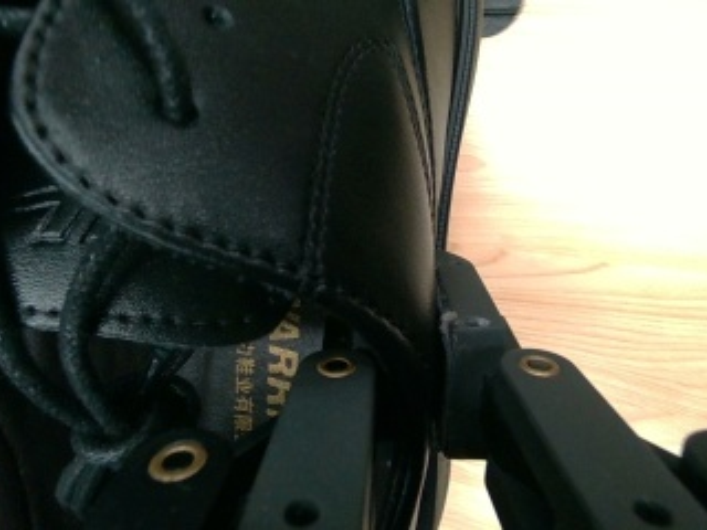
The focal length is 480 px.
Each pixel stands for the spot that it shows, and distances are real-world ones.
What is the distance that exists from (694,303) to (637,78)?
146 millimetres

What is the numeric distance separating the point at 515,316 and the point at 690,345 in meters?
0.110

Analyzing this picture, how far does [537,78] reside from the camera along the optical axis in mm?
304

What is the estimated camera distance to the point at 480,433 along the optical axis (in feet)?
0.268

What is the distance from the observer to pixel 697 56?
0.276 metres

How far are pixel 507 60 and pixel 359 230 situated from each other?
28.4 cm

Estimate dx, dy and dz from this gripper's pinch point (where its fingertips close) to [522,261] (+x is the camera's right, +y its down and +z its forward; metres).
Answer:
(0.103, -0.009, 0.214)

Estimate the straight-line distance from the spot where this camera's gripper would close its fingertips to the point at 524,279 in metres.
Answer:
0.240

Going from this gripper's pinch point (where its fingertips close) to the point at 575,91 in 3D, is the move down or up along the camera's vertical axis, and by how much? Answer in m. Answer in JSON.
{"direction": "up", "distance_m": 0.117}

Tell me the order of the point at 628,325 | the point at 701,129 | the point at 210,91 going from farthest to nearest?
the point at 628,325
the point at 701,129
the point at 210,91

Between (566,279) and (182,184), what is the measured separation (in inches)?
12.07

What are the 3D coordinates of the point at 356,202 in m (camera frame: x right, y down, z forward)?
(0.001, -0.010, 0.074)

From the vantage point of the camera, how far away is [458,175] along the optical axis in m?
0.328

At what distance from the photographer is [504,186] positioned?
1.051 feet

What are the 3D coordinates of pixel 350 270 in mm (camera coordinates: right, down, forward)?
(0, 1, 71)

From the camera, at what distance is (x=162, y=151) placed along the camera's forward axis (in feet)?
0.202

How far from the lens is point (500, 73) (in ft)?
1.015

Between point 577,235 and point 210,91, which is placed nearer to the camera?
point 210,91

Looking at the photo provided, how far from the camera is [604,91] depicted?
0.294 meters

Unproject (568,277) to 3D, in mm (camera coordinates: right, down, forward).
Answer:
(145, 8, 318)

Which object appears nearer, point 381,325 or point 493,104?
point 381,325

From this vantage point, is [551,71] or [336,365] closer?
[336,365]

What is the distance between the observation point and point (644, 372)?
0.313 meters

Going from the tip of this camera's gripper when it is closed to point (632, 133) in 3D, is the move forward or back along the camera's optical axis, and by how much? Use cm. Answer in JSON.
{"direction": "forward", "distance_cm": 18.1}

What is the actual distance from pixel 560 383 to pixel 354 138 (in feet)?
0.158

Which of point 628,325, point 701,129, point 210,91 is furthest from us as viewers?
point 628,325

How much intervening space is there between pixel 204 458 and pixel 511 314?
302 mm
